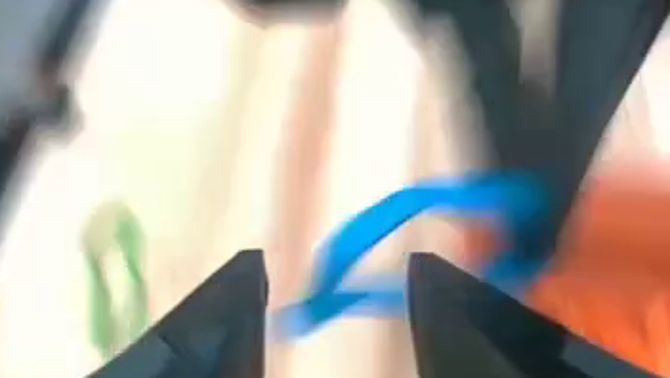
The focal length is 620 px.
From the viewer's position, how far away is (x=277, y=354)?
0.255 meters

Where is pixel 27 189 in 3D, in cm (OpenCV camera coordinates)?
(-17.4, 0.1, 33.6)

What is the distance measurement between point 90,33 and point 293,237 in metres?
0.222

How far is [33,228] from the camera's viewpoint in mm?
321

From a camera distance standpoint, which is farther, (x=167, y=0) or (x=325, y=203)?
(x=167, y=0)

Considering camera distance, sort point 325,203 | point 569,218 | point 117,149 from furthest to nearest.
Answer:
point 117,149, point 325,203, point 569,218

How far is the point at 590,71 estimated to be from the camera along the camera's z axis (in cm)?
12.0

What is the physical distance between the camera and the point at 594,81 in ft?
0.392

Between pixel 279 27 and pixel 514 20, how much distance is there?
0.240 metres

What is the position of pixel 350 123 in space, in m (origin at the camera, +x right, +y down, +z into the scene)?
(0.007, -0.032, 0.305)

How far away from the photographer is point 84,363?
273mm

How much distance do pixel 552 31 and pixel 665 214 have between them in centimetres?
10.9

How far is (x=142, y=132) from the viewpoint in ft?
1.102

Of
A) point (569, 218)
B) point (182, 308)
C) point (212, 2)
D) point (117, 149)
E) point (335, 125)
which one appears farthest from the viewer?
point (212, 2)

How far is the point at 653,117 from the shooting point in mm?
268

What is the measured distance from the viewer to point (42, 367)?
277 mm

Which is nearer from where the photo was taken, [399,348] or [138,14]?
[399,348]

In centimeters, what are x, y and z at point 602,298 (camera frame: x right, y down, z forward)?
(8.9, 3.7, 21.5)

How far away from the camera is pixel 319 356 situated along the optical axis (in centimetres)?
25.0

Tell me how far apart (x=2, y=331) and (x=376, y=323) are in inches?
7.30

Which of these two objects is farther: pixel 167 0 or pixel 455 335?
pixel 167 0

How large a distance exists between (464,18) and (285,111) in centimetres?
19.2

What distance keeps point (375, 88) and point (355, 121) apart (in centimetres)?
2.1
